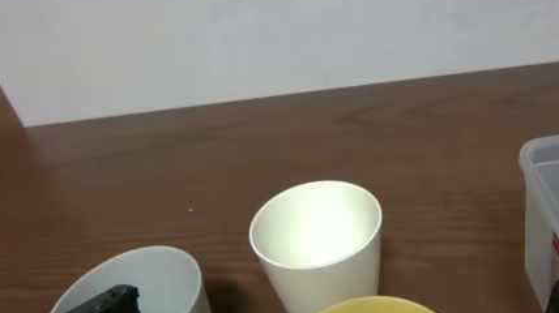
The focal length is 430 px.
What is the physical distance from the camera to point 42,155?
62.7cm

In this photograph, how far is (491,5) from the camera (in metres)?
0.50

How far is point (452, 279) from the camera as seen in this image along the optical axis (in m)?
0.29

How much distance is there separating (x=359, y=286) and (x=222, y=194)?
230 mm

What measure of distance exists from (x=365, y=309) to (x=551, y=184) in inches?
5.98

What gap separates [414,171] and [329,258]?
0.501 feet

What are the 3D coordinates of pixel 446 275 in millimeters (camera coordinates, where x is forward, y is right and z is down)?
(293, 120, 86)

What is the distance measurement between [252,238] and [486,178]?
239 mm

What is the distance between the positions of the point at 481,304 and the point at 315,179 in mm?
205

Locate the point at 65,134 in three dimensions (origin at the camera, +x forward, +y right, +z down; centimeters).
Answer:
(67.5, -31.4, -3.2)

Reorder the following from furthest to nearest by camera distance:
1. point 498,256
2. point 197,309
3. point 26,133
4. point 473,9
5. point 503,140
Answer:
1. point 26,133
2. point 473,9
3. point 503,140
4. point 498,256
5. point 197,309

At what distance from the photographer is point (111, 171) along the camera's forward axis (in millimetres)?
541

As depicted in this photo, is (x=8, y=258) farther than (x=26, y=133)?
No

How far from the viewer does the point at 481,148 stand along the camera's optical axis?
41.3cm

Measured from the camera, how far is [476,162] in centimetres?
39.5

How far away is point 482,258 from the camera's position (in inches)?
11.68

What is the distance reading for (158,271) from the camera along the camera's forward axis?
0.26 meters

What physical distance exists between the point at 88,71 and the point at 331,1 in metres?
0.37

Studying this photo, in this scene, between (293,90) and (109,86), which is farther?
(109,86)

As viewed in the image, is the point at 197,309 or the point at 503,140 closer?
the point at 197,309

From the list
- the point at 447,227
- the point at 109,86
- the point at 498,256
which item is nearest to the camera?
the point at 498,256

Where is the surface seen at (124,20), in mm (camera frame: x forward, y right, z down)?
(600, -206, -184)

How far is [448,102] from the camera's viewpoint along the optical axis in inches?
19.93
